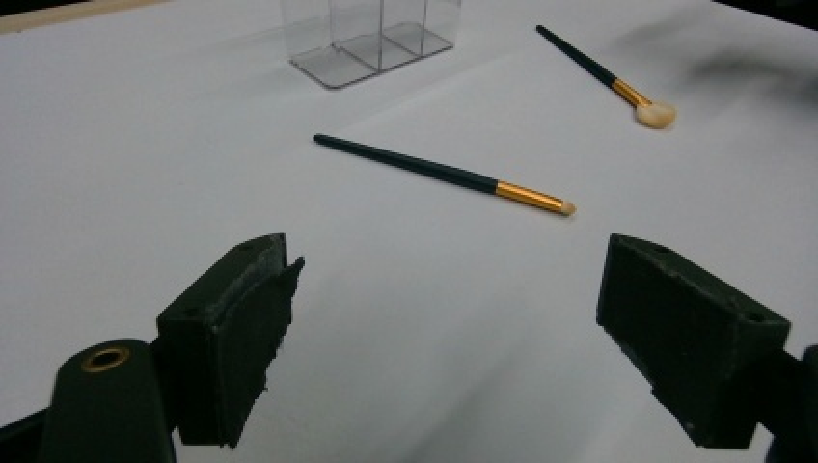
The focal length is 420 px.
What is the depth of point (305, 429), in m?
0.144
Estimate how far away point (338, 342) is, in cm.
16.7
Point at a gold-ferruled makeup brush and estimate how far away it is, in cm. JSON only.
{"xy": [456, 176], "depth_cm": 23.3}
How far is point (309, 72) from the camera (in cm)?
29.6
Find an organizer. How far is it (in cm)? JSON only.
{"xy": [354, 37], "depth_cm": 27.5}
